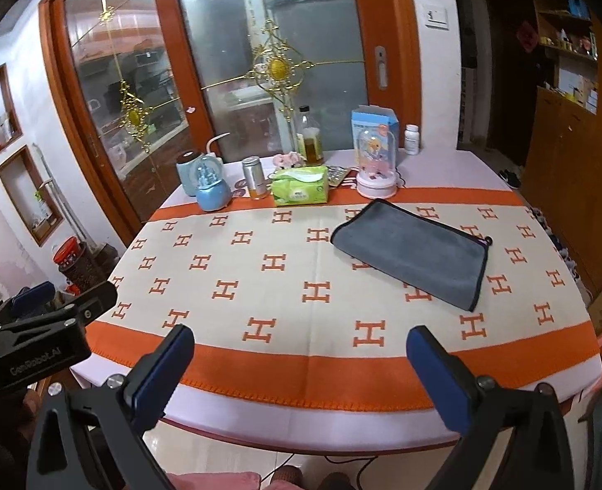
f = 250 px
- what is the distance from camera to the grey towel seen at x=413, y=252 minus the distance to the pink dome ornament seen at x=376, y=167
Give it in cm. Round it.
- That's about -13 centimeters.
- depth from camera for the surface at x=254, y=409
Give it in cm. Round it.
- It's about 29 centimeters away.
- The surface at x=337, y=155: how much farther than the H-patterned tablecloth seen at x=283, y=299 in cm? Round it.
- Approximately 41 centimeters.
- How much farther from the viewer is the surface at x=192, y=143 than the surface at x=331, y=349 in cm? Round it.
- The surface at x=192, y=143 is farther by 64 centimeters.
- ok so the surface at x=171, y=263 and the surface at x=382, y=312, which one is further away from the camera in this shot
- The surface at x=171, y=263 is further.
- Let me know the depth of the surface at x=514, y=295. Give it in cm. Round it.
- That's 33 centimeters.
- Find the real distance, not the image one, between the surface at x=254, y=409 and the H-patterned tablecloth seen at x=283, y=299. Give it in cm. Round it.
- roughly 19 centimeters
